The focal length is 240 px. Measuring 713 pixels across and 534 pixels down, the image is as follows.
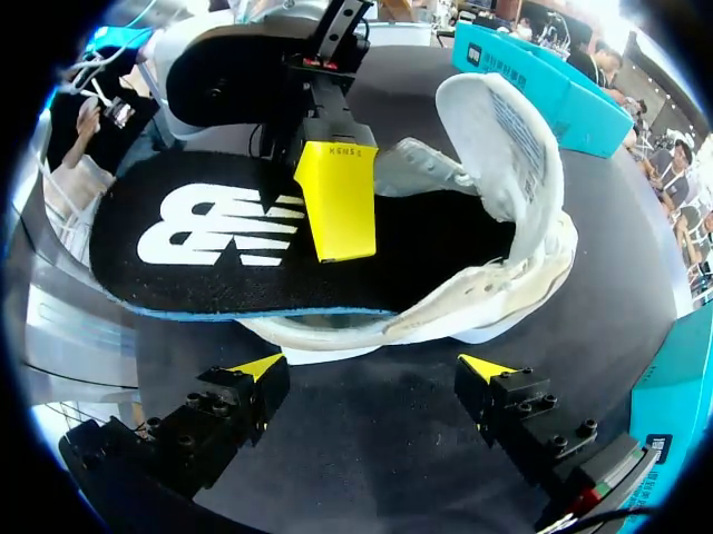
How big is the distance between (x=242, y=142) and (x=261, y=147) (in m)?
0.246

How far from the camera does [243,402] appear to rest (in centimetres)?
6.1

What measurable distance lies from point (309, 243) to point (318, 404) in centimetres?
14.6

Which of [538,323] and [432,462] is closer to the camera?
[432,462]

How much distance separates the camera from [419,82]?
343mm

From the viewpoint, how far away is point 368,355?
0.591 ft

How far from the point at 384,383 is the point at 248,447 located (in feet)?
0.480

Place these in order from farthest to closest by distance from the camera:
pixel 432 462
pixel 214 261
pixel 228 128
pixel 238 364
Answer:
1. pixel 228 128
2. pixel 238 364
3. pixel 432 462
4. pixel 214 261

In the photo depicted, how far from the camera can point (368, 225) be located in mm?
80

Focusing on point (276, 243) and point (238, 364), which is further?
point (238, 364)

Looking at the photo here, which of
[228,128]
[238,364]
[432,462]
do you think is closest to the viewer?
[432,462]

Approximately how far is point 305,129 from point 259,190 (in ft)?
0.093

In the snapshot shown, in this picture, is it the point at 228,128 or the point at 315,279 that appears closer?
the point at 315,279

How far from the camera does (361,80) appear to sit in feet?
1.153

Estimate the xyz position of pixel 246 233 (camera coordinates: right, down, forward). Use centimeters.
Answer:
(-4.2, -1.4, 7.0)

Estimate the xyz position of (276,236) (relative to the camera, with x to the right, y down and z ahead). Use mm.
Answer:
(-33, -13, 76)

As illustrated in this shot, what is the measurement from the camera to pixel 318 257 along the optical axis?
0.083 metres

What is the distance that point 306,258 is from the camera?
8.1 centimetres

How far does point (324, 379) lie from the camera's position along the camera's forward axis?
0.174 m

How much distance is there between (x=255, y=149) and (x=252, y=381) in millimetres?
333

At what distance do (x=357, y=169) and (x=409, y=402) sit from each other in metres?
0.169

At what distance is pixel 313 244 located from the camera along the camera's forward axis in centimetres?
8.3

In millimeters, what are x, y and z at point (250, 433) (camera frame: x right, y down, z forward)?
(-43, 57, 60)
